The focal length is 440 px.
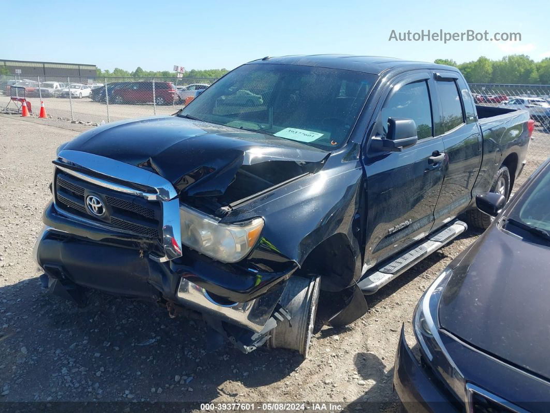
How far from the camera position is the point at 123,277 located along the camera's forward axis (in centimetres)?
253

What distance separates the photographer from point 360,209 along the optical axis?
3053mm

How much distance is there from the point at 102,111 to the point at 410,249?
1851 centimetres

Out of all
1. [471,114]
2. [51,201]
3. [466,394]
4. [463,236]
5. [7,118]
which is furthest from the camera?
[7,118]

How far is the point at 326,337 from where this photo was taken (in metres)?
3.37

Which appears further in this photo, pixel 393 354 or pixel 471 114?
pixel 471 114

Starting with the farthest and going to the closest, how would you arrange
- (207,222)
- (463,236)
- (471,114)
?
(463,236) > (471,114) > (207,222)

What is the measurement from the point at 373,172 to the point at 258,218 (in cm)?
118

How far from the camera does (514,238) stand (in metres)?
2.65

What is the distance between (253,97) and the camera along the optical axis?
12.4 ft

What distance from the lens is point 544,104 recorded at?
14.9 metres

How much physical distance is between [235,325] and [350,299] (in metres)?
1.07

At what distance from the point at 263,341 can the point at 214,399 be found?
1.69ft

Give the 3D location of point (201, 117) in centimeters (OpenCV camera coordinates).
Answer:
(-63, -76, 381)

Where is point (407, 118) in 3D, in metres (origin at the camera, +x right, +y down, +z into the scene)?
(1.06, -0.70, 3.53)

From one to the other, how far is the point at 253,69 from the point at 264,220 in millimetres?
2205

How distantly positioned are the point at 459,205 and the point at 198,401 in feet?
11.0

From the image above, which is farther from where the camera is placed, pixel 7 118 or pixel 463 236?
pixel 7 118

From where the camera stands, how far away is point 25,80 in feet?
70.8

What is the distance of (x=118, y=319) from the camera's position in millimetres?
3381

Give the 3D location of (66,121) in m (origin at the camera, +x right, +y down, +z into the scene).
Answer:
(-7.65, -3.11, 16.22)

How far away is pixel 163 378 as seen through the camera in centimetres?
283

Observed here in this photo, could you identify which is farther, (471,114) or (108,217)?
(471,114)
